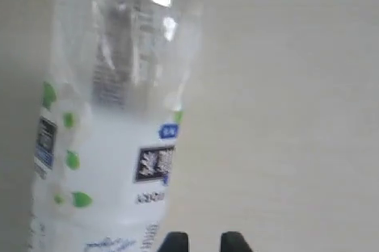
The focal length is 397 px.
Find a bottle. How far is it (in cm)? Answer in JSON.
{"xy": [107, 174], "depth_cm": 16.5}
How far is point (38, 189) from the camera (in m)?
0.179
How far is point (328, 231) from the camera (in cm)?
23.8
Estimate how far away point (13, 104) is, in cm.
22.3
